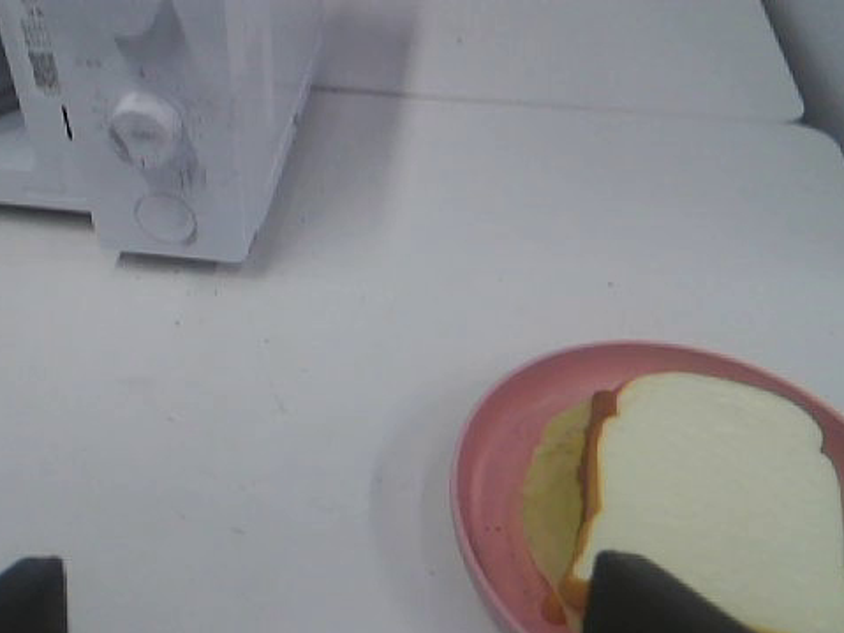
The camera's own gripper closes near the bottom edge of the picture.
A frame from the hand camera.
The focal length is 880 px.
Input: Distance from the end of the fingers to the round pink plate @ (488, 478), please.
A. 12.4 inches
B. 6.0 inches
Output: A
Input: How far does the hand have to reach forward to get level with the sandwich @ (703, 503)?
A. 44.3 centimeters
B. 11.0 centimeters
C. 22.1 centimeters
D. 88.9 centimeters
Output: C
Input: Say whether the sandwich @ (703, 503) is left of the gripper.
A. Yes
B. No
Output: B
